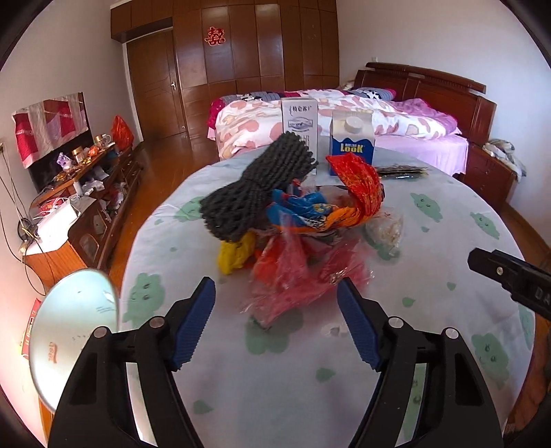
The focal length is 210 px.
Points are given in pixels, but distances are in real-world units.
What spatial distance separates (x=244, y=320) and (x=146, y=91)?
4101 millimetres

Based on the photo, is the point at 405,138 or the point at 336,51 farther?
the point at 336,51

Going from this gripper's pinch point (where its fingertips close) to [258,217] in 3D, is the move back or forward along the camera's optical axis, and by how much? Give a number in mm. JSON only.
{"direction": "forward", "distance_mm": 25}

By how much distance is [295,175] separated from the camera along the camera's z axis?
0.18 meters

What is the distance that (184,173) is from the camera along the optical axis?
1.90m

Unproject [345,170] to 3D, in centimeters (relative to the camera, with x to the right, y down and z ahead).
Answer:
(6.7, -5.4, 19.2)

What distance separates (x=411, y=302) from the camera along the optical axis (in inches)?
6.25

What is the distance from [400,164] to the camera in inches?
14.54

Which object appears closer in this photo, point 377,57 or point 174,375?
point 174,375

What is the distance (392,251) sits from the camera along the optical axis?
0.19 metres

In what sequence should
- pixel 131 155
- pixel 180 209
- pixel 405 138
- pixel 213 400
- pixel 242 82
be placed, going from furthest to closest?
pixel 242 82 → pixel 131 155 → pixel 405 138 → pixel 180 209 → pixel 213 400

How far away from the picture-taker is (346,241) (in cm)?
18.2

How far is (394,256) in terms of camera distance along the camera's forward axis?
0.20 m

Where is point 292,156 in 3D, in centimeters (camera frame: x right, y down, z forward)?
(1.5, -6.3, 18.5)

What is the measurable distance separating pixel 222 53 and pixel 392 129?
108.58 inches

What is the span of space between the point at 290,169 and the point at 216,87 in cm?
331.7

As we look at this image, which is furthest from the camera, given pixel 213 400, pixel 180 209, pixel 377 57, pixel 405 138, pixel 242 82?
pixel 242 82

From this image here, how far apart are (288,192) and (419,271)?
16.0 cm

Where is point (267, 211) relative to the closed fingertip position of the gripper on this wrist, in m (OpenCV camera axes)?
(-0.006, -0.045, 0.019)

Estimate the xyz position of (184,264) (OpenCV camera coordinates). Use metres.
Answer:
(-0.096, 0.039, 0.207)

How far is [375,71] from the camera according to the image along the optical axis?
2101mm

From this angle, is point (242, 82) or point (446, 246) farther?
point (242, 82)

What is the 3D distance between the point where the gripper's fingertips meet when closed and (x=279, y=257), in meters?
0.02

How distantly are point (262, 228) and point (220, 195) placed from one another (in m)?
0.04

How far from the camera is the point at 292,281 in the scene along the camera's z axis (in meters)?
0.14

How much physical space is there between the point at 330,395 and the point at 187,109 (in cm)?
355.8

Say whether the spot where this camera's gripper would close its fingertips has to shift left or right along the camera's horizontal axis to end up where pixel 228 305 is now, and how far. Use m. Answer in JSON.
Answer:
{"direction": "left", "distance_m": 0.041}
